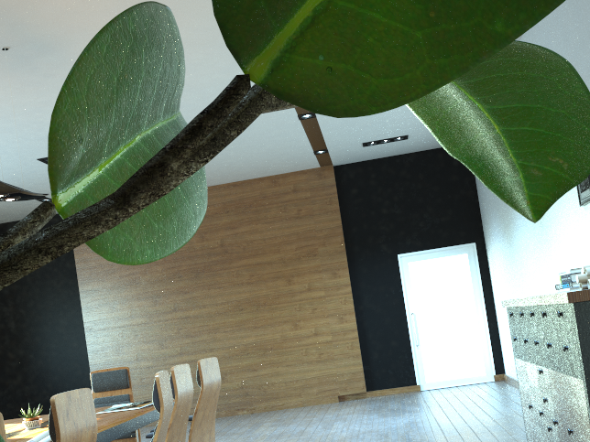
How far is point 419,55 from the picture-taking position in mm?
324

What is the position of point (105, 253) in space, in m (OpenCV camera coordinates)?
(-0.09, 0.02, 0.38)

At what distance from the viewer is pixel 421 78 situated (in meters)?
0.32

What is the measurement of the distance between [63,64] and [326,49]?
696 centimetres

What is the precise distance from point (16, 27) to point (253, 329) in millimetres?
7608

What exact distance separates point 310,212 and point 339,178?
0.72m

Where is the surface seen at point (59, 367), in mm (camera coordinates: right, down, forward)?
(-3934, 2432, 13214)

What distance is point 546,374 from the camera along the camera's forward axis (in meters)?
5.09

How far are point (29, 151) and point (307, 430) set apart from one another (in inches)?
183

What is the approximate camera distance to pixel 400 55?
0.33 metres

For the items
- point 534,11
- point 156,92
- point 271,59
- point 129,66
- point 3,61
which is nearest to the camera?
point 534,11

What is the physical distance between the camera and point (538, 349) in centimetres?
526

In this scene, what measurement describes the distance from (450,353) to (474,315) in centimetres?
70

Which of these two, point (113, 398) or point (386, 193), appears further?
point (386, 193)

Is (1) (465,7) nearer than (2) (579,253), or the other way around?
(1) (465,7)

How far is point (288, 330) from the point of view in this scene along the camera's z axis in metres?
12.8

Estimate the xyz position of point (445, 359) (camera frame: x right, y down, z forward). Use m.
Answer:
(2.34, 2.15, 12.57)

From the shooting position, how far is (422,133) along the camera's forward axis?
38.4 feet

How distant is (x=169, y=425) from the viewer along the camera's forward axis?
15.8ft

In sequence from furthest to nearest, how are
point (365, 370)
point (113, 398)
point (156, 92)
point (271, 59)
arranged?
1. point (365, 370)
2. point (113, 398)
3. point (156, 92)
4. point (271, 59)

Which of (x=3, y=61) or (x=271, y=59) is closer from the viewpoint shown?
(x=271, y=59)

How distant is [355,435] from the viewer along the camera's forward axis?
8699 mm

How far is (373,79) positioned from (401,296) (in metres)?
12.6
